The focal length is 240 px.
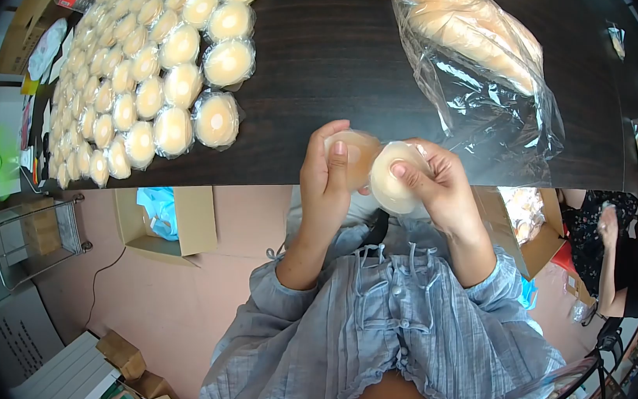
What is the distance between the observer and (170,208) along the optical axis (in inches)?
43.70

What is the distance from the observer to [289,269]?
0.281 meters

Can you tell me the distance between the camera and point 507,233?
640mm

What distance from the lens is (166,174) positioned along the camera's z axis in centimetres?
32.6

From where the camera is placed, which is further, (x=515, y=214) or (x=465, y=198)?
(x=515, y=214)

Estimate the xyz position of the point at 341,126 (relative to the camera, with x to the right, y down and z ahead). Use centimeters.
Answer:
(2.3, -7.6, 24.3)

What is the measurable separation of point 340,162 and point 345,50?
0.163m

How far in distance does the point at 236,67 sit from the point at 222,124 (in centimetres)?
7.9

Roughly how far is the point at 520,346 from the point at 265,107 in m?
0.425

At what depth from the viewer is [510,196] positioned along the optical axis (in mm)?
676

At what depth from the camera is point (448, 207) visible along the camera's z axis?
197 mm

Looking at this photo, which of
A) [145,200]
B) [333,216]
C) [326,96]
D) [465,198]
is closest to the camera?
[465,198]

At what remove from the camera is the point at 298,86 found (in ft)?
0.946

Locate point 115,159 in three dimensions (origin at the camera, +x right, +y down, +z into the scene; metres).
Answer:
(-0.373, -0.071, 0.316)

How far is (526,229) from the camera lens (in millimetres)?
687

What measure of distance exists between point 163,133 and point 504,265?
503 millimetres

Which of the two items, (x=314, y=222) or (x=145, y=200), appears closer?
(x=314, y=222)

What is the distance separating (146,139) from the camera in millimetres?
304

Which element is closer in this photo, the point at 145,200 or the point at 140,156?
the point at 140,156

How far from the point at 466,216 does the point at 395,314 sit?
0.133 meters

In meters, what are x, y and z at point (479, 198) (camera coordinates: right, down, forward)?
(0.572, -0.003, 0.715)

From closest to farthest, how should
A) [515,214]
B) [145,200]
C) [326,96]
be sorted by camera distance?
[326,96] → [515,214] → [145,200]

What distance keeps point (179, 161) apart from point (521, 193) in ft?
3.474
